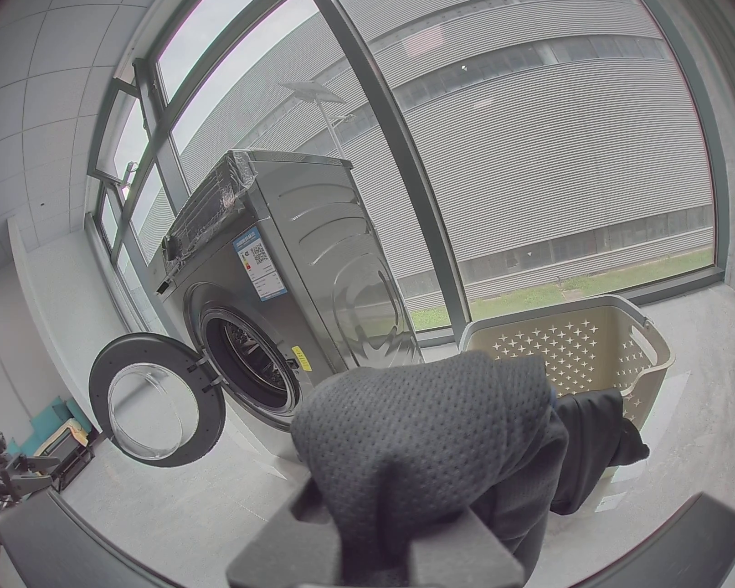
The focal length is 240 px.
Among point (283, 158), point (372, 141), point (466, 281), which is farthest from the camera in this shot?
point (466, 281)

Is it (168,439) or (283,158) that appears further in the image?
(168,439)

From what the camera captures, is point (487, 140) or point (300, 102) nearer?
point (487, 140)

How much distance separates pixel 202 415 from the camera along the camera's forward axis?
583 millimetres

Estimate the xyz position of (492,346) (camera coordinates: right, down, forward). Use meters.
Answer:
(0.303, 0.125, 0.524)

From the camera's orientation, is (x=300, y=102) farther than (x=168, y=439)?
Yes

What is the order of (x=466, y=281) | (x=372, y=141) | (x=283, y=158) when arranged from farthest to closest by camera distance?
1. (x=466, y=281)
2. (x=372, y=141)
3. (x=283, y=158)

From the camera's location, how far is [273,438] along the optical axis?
2.222ft

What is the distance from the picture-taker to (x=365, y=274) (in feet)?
1.814

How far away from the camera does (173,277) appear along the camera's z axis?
0.488 meters

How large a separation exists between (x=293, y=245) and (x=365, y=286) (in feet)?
0.689

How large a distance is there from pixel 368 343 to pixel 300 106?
3.690 feet

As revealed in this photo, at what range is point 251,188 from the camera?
31.6 centimetres

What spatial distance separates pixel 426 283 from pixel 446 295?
158 millimetres

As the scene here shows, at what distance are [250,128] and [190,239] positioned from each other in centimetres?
108.4

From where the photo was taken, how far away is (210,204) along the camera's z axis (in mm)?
333

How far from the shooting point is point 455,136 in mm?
805

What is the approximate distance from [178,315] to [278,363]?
39.3 cm

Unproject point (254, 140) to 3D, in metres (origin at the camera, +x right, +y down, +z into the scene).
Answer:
(-0.610, -0.840, 1.084)

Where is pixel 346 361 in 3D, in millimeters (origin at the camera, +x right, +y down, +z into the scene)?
(-38, 121, 417)

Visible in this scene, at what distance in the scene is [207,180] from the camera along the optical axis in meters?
0.325

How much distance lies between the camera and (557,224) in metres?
0.789

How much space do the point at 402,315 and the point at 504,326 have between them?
0.920 ft
